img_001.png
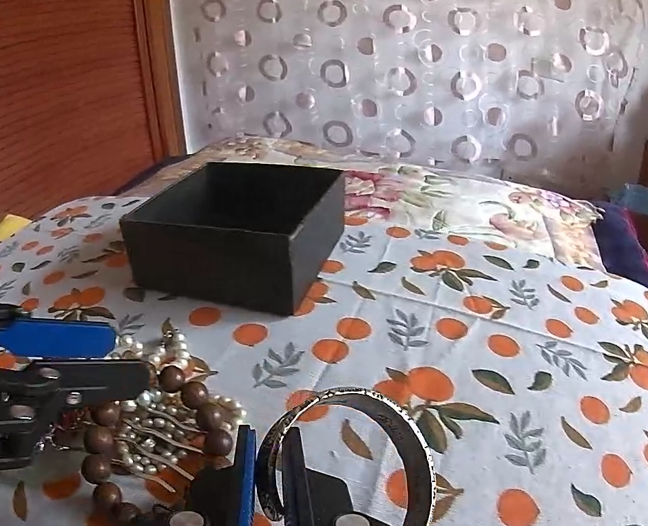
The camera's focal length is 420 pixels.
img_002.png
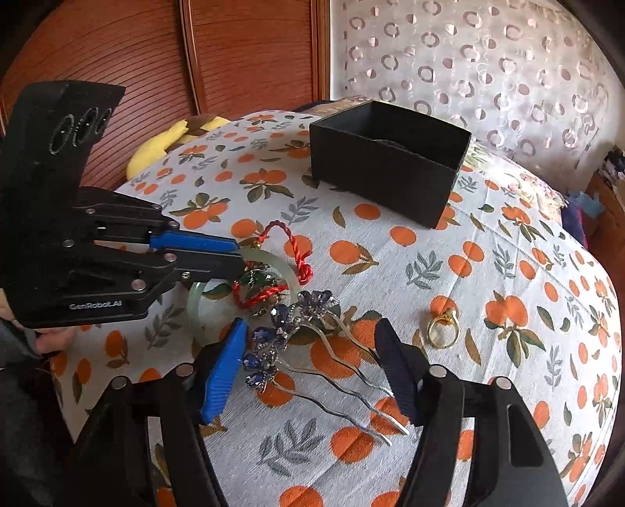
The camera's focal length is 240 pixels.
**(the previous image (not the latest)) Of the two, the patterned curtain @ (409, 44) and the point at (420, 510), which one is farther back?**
the patterned curtain @ (409, 44)

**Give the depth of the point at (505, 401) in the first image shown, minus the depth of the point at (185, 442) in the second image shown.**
162 mm

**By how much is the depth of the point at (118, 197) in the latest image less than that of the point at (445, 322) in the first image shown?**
139 mm

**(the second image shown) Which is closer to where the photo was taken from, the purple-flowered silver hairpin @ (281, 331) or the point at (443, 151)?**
the purple-flowered silver hairpin @ (281, 331)

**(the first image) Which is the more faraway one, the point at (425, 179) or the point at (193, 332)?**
the point at (425, 179)

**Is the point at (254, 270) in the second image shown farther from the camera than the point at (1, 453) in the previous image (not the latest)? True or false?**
true

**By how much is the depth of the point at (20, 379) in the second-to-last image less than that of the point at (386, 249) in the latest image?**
59 mm

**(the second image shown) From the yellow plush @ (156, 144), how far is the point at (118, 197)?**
433 mm

